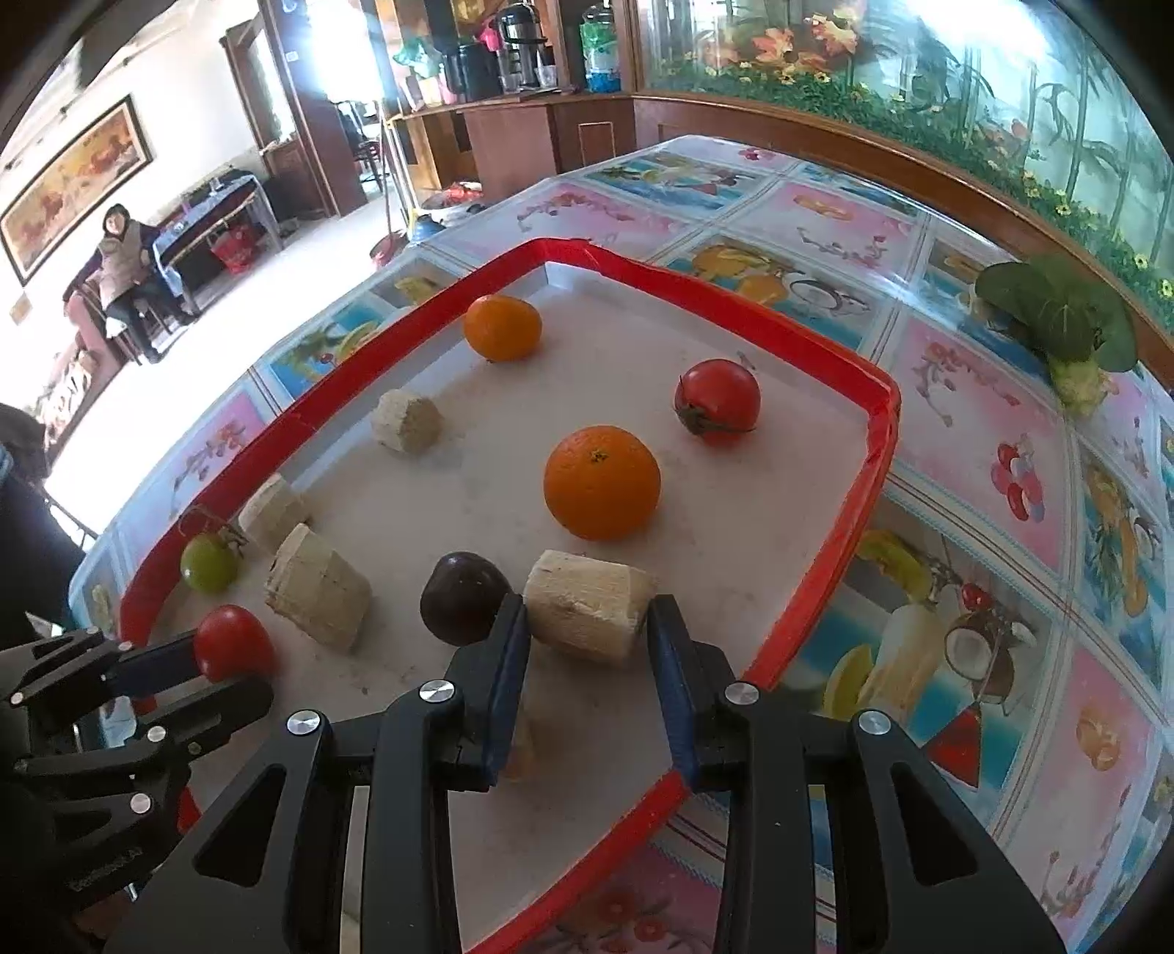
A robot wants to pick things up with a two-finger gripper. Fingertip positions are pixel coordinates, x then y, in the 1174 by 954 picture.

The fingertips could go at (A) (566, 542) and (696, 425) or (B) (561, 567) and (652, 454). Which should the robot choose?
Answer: B

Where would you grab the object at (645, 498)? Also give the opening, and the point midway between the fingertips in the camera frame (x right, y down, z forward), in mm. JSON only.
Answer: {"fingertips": [[515, 510], [690, 492]], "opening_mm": 58, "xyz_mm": [6, 4, 147]}

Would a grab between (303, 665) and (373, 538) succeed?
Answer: Yes

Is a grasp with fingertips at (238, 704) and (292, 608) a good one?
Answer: No

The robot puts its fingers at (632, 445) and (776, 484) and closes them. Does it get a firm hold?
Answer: No

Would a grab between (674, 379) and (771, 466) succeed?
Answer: Yes

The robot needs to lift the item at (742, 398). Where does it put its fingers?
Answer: [[644, 409], [781, 441]]

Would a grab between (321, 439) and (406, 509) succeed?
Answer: No

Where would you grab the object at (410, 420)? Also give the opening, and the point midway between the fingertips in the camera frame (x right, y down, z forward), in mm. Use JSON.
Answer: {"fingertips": [[357, 418], [470, 446]], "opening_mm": 63, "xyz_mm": [-73, -24, 176]}

